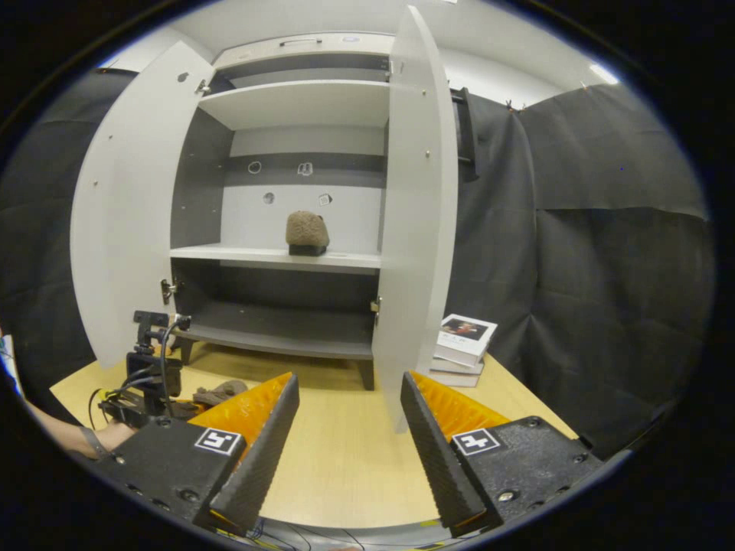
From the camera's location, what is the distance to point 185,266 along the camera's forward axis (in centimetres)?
47.0

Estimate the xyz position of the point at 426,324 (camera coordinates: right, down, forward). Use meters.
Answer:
(0.051, 0.047, 0.201)

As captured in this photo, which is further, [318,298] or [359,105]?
[318,298]

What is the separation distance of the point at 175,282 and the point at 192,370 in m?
0.24

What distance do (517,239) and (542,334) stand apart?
511mm

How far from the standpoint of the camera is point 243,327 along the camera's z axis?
0.48m

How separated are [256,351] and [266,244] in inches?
14.19

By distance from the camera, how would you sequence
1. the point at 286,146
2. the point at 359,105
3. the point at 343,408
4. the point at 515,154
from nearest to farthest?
the point at 343,408
the point at 359,105
the point at 286,146
the point at 515,154

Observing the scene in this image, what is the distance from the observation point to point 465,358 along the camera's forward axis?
1.705 ft

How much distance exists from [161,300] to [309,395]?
1.282ft

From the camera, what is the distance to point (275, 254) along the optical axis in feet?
1.35

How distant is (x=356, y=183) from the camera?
2.190ft

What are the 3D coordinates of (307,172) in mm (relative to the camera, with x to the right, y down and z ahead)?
(-173, -351, 656)

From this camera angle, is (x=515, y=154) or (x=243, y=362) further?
(x=515, y=154)

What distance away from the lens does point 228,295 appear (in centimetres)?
67.3

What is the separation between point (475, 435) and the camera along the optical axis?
0.07m

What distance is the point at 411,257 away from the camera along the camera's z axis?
0.25 meters

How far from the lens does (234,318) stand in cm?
52.1

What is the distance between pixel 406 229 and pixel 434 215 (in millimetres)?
83

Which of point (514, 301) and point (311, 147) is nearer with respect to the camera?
point (311, 147)

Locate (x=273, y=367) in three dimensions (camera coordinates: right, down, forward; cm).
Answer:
(-22.2, 25.2, 51.8)

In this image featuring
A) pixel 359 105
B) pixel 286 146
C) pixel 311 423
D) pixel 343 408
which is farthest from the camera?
pixel 286 146

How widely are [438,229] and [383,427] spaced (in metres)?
0.39
